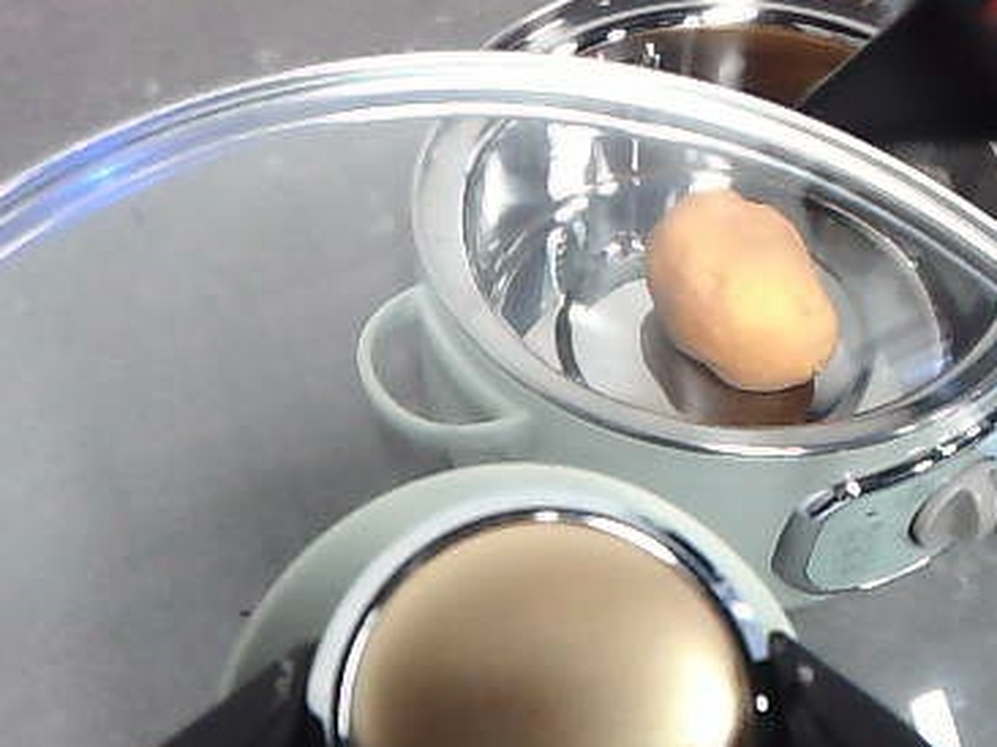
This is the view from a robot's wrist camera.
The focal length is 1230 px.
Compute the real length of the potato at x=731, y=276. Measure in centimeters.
8.5 cm, roughly.
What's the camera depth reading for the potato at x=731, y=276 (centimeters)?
Roughly 46.0 cm.
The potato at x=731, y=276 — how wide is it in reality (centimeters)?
6.1 cm wide.
